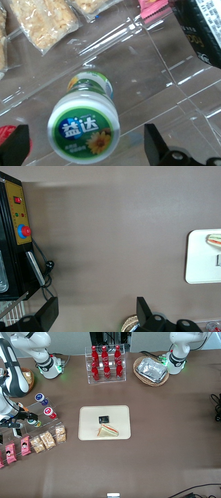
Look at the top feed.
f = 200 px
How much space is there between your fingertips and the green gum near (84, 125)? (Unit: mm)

About 11 millimeters.

